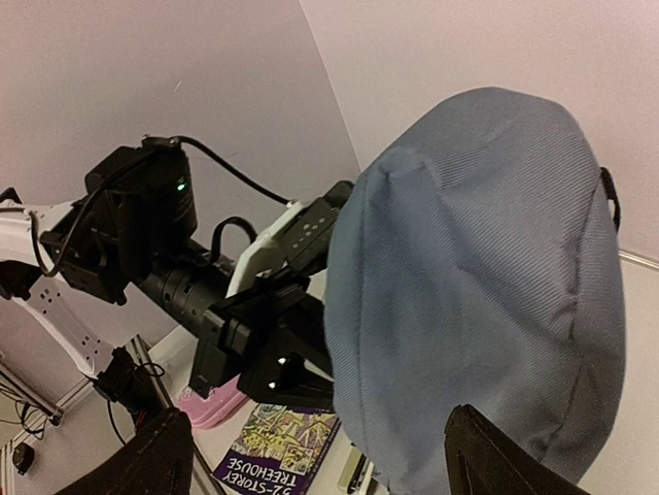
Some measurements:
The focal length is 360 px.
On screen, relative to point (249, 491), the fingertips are higher.
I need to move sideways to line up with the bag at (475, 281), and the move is 55 mm to the right.
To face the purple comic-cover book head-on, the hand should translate 62 mm to the left and 360 mm down.
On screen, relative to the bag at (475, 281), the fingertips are lower.
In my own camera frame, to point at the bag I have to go up.
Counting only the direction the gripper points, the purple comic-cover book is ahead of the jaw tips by 201 mm.
